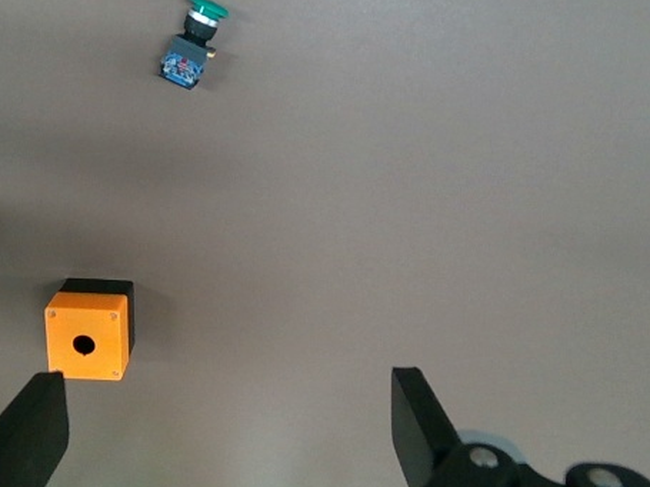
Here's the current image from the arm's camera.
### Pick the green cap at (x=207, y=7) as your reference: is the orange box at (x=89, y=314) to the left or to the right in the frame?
left

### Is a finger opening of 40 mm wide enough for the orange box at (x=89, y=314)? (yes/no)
no

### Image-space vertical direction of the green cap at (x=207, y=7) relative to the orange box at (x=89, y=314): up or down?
up

